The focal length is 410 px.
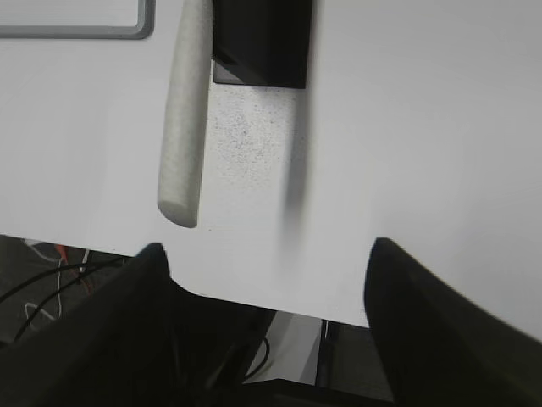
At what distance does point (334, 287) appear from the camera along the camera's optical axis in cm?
33.9

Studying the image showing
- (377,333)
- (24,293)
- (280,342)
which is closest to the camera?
(377,333)

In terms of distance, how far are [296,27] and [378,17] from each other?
0.063 m

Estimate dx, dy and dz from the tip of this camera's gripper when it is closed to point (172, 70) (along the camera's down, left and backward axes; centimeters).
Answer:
(-8.4, 4.9, -8.7)

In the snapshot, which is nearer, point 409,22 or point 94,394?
point 94,394

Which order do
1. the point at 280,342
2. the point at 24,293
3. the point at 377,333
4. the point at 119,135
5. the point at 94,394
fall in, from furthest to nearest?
1. the point at 24,293
2. the point at 280,342
3. the point at 119,135
4. the point at 377,333
5. the point at 94,394

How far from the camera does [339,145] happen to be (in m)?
0.332

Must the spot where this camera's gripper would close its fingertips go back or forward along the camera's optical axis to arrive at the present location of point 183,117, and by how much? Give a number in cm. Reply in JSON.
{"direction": "forward", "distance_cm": 8.3}

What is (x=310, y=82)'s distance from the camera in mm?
334

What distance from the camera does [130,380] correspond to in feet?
0.295

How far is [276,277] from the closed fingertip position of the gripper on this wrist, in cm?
23.4

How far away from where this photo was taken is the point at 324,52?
13.01 inches

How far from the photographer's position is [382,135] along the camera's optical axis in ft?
1.064

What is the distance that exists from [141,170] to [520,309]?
1.060 feet

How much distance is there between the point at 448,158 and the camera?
315 mm

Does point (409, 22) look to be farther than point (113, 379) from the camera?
Yes

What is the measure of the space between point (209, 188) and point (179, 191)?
0.153m

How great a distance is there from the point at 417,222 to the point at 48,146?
0.332 m

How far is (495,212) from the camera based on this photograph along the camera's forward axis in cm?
31.0

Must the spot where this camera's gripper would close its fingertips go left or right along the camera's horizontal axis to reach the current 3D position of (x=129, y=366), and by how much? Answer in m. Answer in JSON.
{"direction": "left", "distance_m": 0.029}

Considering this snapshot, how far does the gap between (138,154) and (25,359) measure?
0.318 metres

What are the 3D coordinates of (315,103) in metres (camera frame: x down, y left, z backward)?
(-0.067, -0.034, -0.334)

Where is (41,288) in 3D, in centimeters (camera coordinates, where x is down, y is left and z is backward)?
(31.4, 72.0, -130.7)

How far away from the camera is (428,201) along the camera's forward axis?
1.049 feet

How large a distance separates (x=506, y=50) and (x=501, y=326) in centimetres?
28.7

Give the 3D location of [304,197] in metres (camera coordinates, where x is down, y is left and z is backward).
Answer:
(0.008, -0.026, -0.340)
